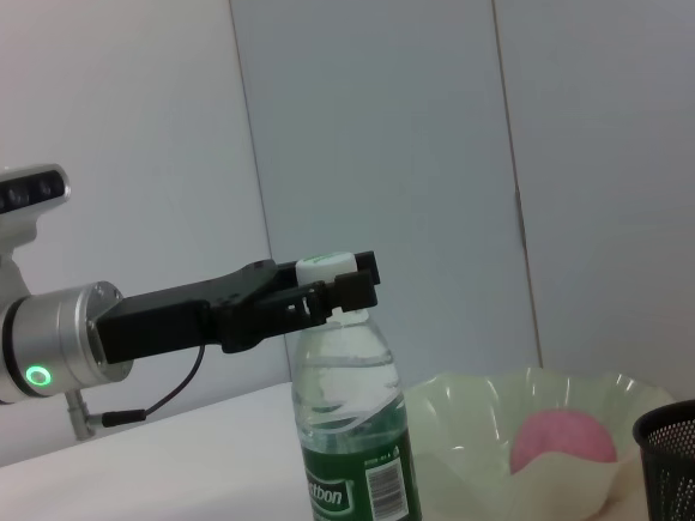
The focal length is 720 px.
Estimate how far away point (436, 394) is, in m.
0.601
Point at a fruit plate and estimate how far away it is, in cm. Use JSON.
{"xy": [467, 418], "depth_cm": 59.5}
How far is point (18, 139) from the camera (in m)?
0.774
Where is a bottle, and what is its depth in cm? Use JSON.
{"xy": [348, 392], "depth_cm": 38.2}
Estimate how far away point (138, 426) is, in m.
0.823
